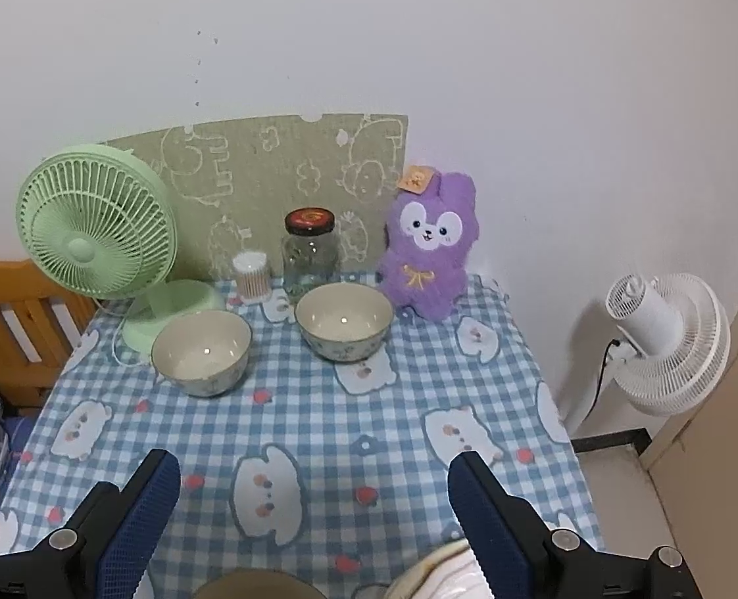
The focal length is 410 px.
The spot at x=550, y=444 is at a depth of 43.4 centimeters.
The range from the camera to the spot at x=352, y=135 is 56.2 centimeters.
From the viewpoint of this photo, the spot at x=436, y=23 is 46.9 centimeters away.
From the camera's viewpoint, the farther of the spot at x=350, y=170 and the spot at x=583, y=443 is the spot at x=583, y=443.
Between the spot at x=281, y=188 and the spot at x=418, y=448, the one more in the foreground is the spot at x=418, y=448.
